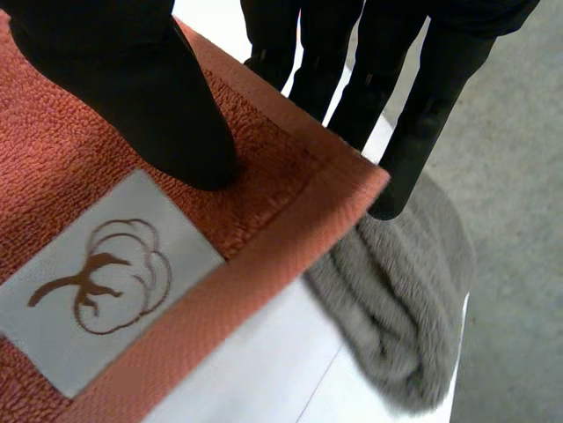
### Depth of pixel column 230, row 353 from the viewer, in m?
0.201 m

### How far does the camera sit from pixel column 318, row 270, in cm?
24.9 cm

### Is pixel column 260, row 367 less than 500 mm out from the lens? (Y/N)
Y

